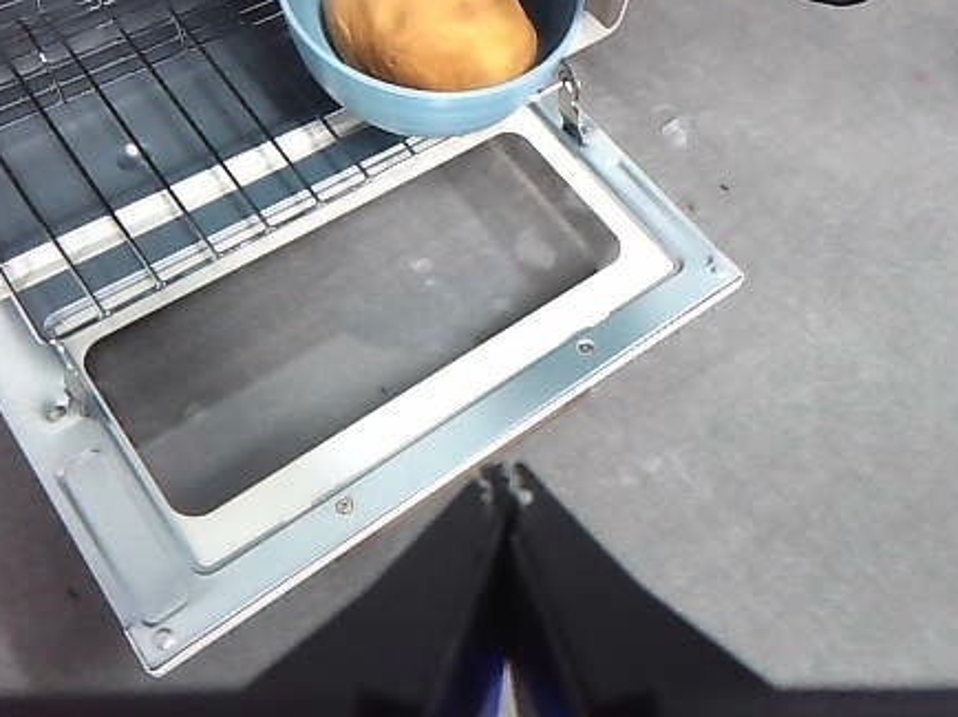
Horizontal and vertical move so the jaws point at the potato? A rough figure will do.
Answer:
33 mm to the left; 35 mm up
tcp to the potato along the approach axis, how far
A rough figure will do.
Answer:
about 307 mm
